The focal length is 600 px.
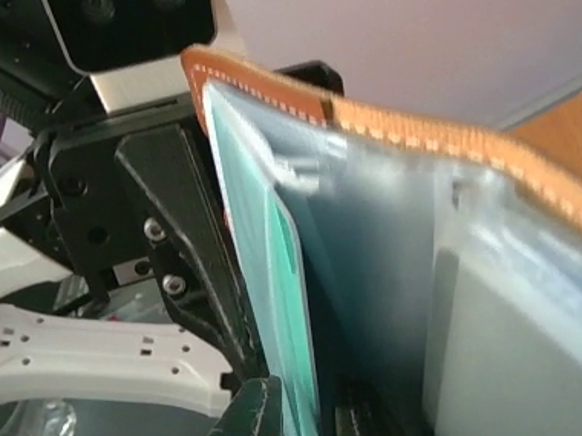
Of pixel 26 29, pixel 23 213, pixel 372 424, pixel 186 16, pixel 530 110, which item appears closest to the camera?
pixel 372 424

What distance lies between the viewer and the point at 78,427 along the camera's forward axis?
31.80 inches

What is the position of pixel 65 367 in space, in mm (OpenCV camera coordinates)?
(-163, 108, 442)

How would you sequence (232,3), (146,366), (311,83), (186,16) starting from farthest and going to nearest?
(232,3) → (146,366) → (311,83) → (186,16)

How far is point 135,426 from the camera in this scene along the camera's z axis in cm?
73.7

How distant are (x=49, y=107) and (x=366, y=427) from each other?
222 mm

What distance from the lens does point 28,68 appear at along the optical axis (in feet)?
0.776

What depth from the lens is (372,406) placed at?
0.081 meters

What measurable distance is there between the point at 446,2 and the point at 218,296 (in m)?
0.533

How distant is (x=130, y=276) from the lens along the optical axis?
0.213 m

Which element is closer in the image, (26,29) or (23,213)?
(26,29)

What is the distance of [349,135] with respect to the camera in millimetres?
89

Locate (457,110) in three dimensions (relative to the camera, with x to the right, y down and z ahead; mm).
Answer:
(191, -123, 683)

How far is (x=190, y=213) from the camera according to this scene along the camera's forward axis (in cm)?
15.4

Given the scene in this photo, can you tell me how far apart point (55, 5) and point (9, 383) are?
0.369 meters

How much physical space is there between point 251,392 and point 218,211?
0.239 feet

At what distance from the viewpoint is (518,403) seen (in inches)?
3.13

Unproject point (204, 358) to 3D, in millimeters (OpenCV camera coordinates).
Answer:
(-64, 105, 455)

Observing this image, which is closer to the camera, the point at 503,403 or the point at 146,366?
the point at 503,403

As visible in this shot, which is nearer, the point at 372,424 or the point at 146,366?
the point at 372,424

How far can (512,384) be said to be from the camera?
8.0 cm

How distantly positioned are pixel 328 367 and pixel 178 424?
63.3 cm

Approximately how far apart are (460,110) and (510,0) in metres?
0.137
